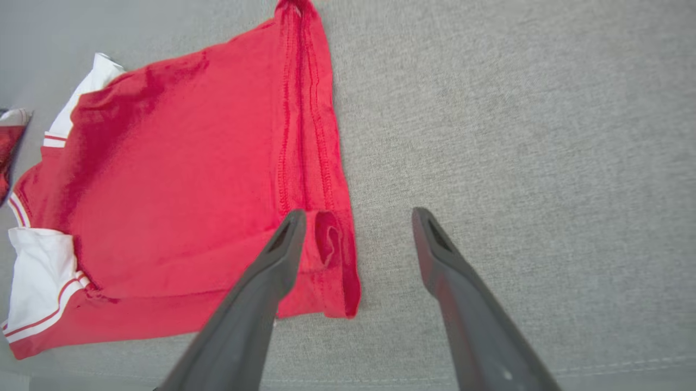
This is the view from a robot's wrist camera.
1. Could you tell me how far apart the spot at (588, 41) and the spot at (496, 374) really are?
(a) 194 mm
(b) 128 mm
(a)
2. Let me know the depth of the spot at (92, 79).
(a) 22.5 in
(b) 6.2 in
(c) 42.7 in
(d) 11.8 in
(d)
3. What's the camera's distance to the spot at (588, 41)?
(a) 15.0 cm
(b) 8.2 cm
(a)
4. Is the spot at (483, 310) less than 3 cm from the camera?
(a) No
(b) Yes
(a)
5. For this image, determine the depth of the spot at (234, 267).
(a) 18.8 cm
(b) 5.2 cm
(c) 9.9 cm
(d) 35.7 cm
(a)
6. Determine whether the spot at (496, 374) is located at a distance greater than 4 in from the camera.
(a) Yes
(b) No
(b)
